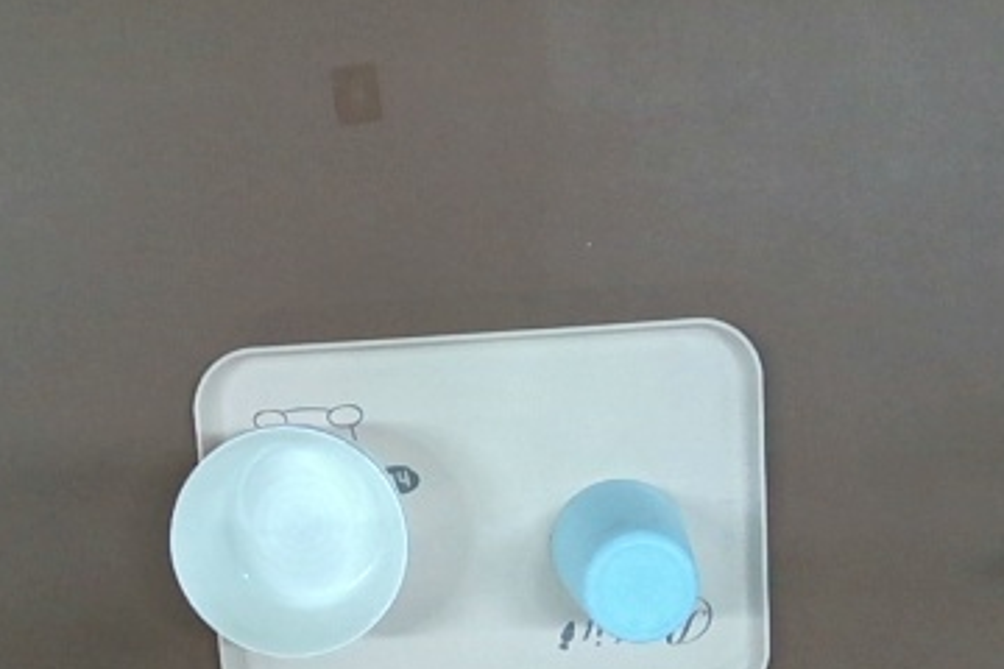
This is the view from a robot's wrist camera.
Estimate the white bowl's real width, not how big it looks in the image.
=> 11.7cm
